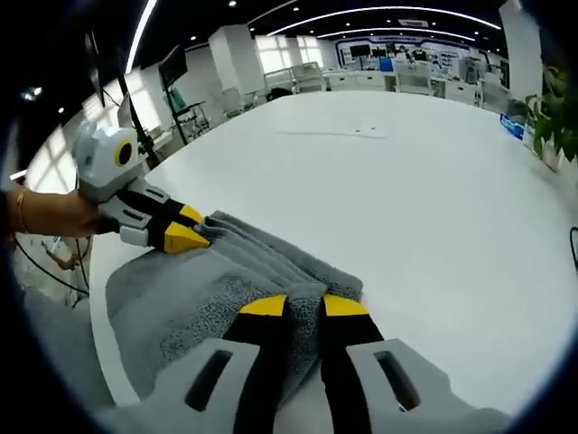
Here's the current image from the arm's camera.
**Estimate how far the white table near 424,181 lies from the spot at pixel 430,304 in the physical scene. Give it in millimetres.**
154 millimeters

**Calculate the distance from the spot at pixel 296,296 to the spot at pixel 181,259. Give it in millimetres.**
121 millimeters

**What's the distance between the spot at pixel 388,231 and the spot at pixel 330,260 (millimetres)?**
60 millimeters

